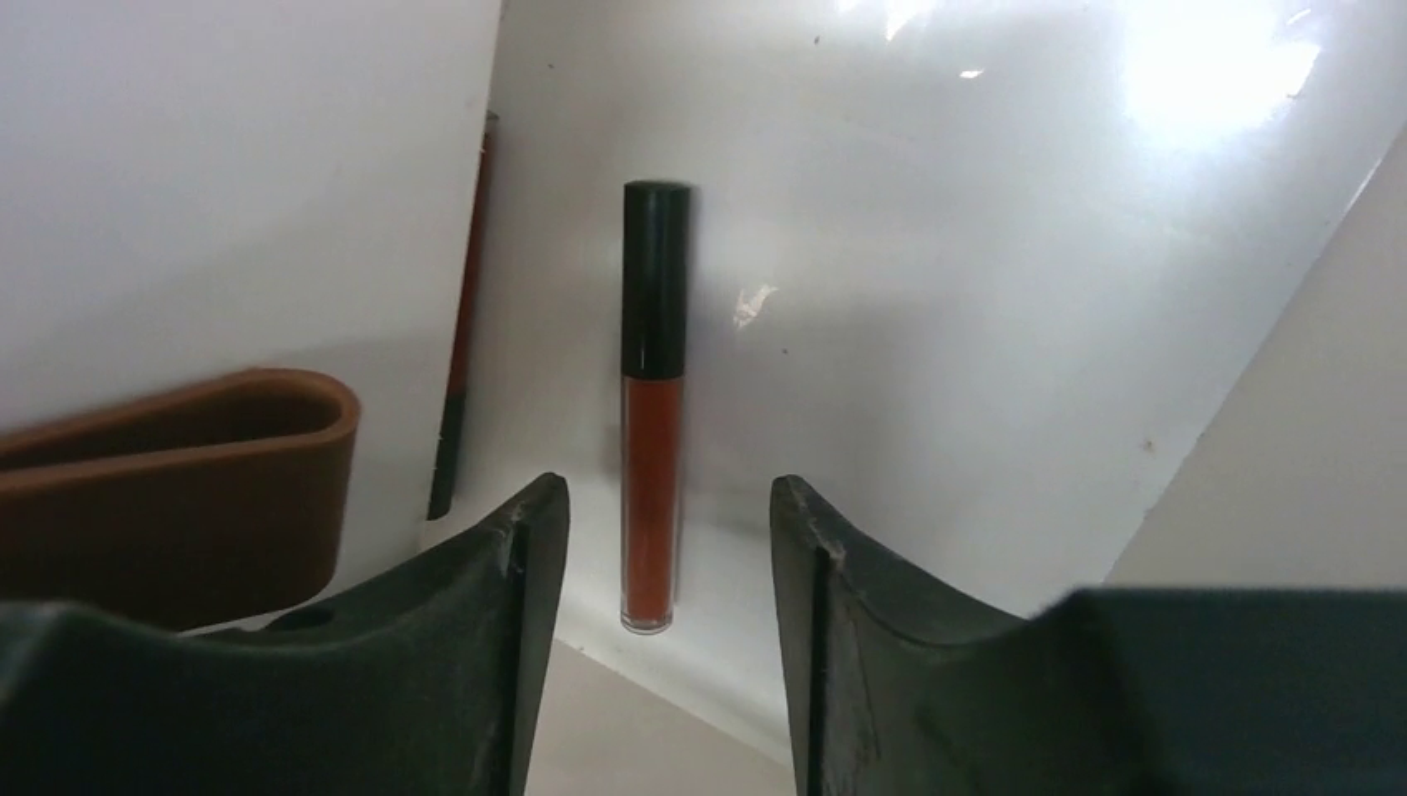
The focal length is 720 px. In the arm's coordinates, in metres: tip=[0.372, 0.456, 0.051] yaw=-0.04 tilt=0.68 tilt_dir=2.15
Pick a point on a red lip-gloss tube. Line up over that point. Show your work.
Red lip-gloss tube: at (657, 199)
Spot straight below the gripper: (719, 443)
Error right in the image: about -0.007 m
Error up in the image: about 0.058 m
Image right, in the arm's axes = (cos(yaw), sin(yaw)) = (cos(-0.04), sin(-0.04)) = (0.999, -0.040)
Image up, in the arm's axes = (-sin(yaw), cos(yaw)) = (0.040, 0.999)
Move = error right * image right + error up * image up = -0.007 * (0.999, -0.040) + 0.058 * (0.040, 0.999) = (-0.005, 0.058) m
New position = tip + move = (0.372, 0.456) + (-0.005, 0.058) = (0.367, 0.514) m
Length of the move = sqrt((-0.005)^2 + 0.058^2) = 0.058 m
Lined up before the move (within 0.02 m)? 0.058 >= 0.02, so no
